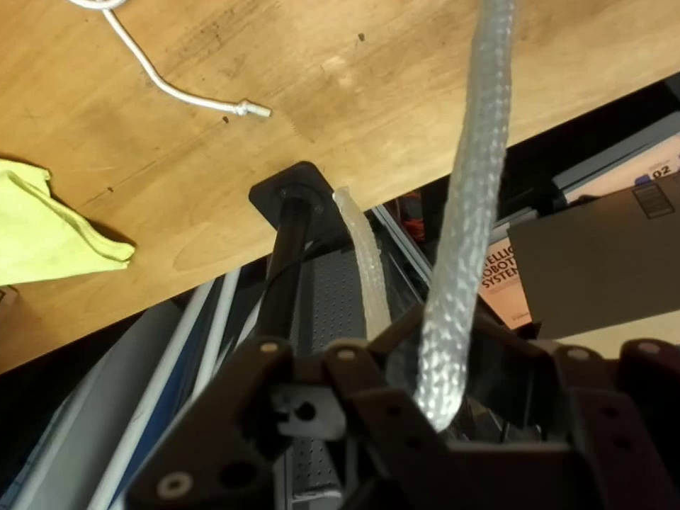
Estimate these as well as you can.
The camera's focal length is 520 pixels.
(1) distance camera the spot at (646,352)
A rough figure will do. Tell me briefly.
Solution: Somewhere near 116 millimetres.
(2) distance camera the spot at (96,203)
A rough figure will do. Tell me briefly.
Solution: Somewhere near 543 millimetres.
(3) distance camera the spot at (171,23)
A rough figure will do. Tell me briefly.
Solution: Somewhere near 407 millimetres.
